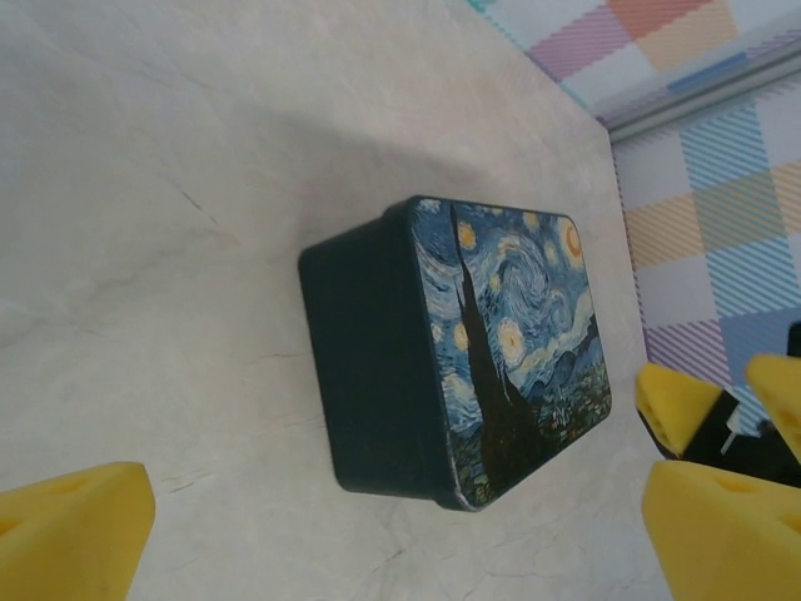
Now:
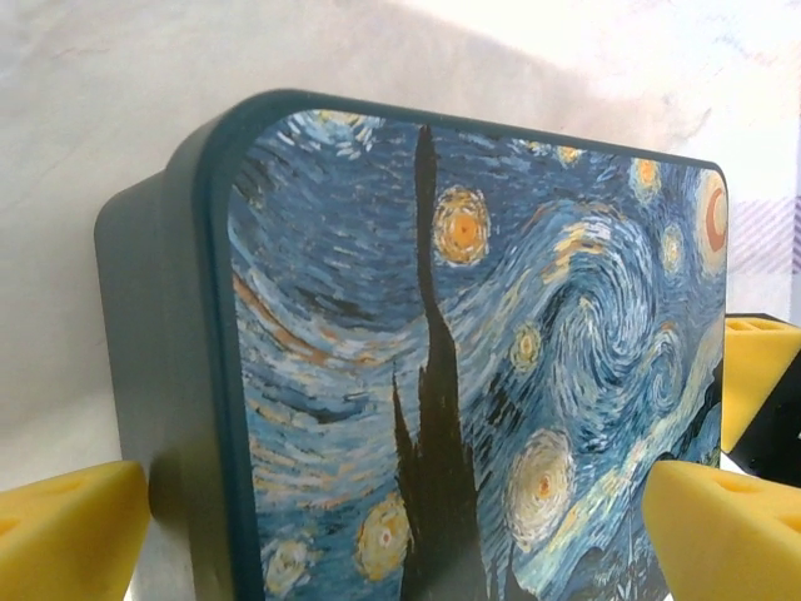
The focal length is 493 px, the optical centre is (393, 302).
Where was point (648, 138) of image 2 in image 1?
hidden
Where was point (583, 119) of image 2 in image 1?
hidden
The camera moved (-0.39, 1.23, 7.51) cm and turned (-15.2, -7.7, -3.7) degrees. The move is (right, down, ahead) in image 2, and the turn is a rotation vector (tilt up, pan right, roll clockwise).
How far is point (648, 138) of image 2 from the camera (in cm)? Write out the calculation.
Same point in image 1: hidden, so can't triangulate
Depth by eye ≈ 28.9 cm
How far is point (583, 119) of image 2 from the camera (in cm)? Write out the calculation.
Same point in image 1: hidden, so can't triangulate
Depth by eye ≈ 24.3 cm
